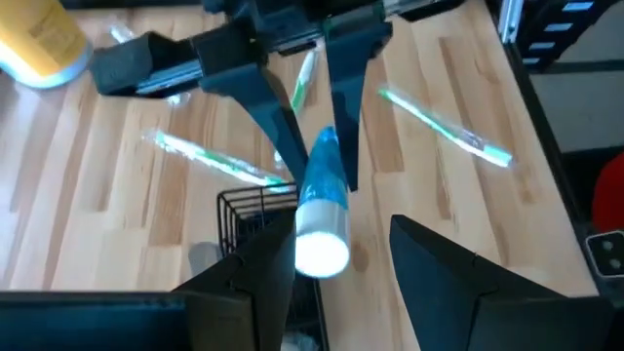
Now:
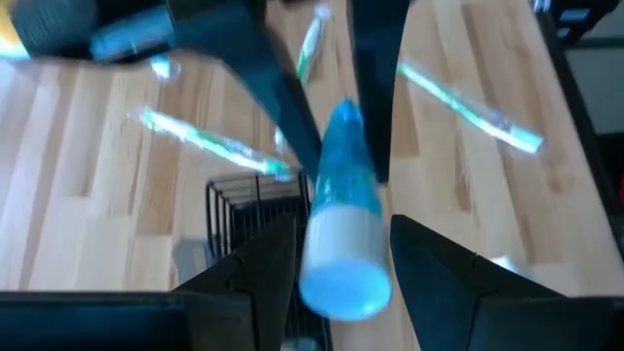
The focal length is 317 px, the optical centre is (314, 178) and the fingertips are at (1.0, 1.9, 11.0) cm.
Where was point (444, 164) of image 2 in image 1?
[426, 178]
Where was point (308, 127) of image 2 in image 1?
[299, 148]
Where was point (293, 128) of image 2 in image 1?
[288, 150]
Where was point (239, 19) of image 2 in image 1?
[251, 70]
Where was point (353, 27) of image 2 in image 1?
[329, 73]
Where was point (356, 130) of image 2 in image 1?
[333, 147]
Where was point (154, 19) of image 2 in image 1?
[193, 69]
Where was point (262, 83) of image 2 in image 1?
[264, 113]
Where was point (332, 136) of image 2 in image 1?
[315, 153]
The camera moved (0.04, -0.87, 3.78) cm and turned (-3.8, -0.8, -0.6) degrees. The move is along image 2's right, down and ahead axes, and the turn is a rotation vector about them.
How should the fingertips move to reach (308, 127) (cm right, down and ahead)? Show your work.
In image 1: (299, 148)
Lens distortion: small
With the camera's turn undone = (299, 148) rotated by (3.8, 0.8, 0.6) degrees = (304, 127)
Parallax in x = 304 - 308 = -4 px, too small to triangulate
Depth by eye ≈ 11.6 cm
Right of the camera = (x - centre x) × depth / focal length = (308 - 314) × 11.6 / 317 = -0.2 cm
Down from the camera = (y - centre y) × depth / focal length = (127 - 178) × 11.6 / 317 = -1.9 cm
Offset = (right, down, depth) - fingertips = (-0.2, -1.9, 11.6) - (1.0, 1.9, 11.0) = (-1.2, -3.8, 0.6) cm
Would closing now pinch that exact spot? no
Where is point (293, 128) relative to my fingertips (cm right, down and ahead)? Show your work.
In image 1: (288, 150)
Lens distortion: small
With the camera's turn undone = (288, 150) rotated by (3.8, 0.8, 0.6) degrees = (293, 128)
Parallax in x = 293 - 293 = 0 px, too small to triangulate
Depth by eye ≈ 11.6 cm
Right of the camera = (x - centre x) × depth / focal length = (293 - 314) × 11.6 / 317 = -0.8 cm
Down from the camera = (y - centre y) × depth / focal length = (128 - 178) × 11.6 / 317 = -1.8 cm
Offset = (right, down, depth) - fingertips = (-0.8, -1.8, 11.6) - (1.0, 1.9, 11.0) = (-1.8, -3.7, 0.6) cm
Would closing now pinch that exact spot? no
